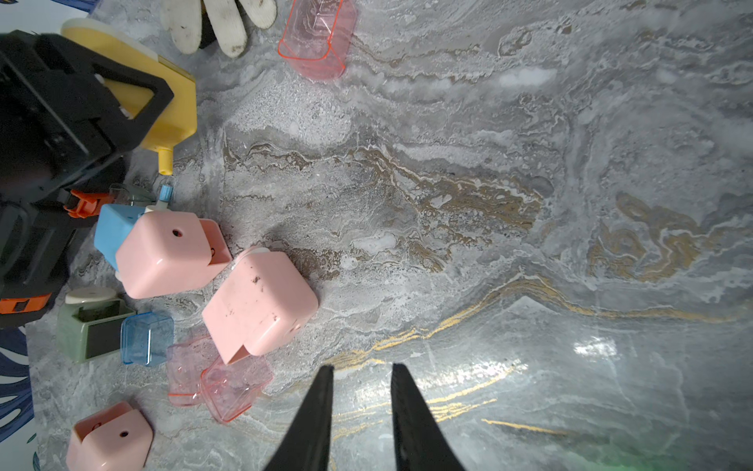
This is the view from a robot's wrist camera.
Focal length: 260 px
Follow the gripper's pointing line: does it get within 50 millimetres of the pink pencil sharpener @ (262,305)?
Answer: no
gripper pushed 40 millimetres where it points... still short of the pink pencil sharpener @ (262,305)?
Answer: yes
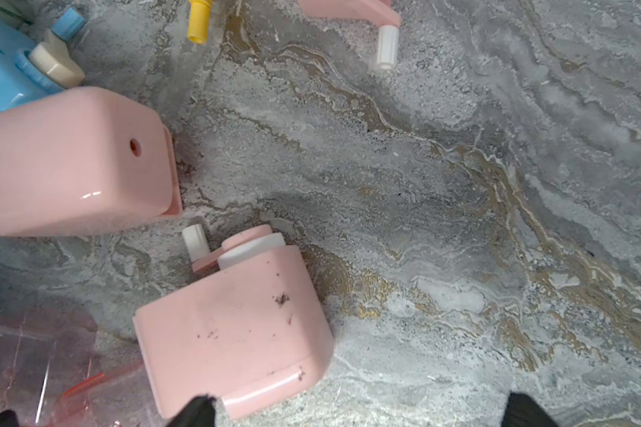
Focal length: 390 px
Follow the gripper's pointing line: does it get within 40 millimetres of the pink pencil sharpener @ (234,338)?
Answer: no
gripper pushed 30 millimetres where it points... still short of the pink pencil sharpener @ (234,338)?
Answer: yes
